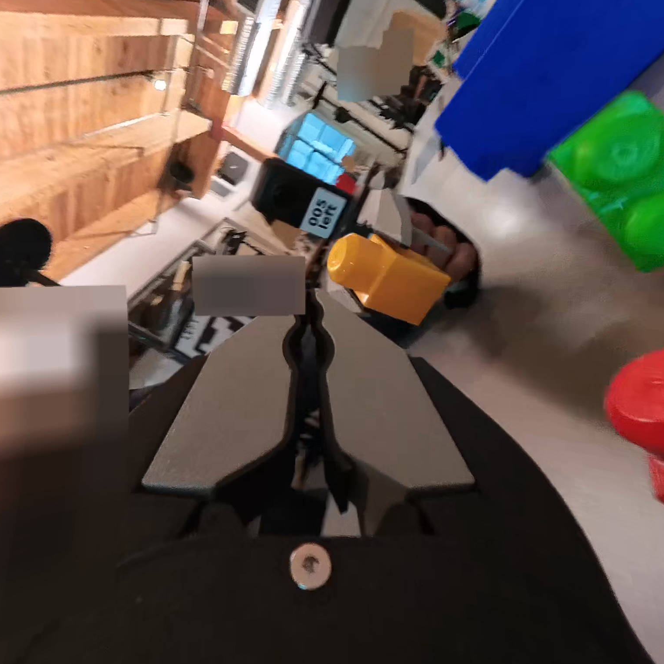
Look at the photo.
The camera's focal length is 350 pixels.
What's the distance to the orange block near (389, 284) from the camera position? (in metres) Depth: 0.176 m.
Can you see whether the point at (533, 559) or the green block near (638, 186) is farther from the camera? The green block near (638, 186) sits farther back.
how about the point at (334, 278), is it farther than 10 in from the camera No.
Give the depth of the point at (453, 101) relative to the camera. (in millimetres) 289 mm, roughly.
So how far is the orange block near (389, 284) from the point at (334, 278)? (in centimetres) Approximately 2.8 cm.
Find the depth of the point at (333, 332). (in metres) 0.106 m.
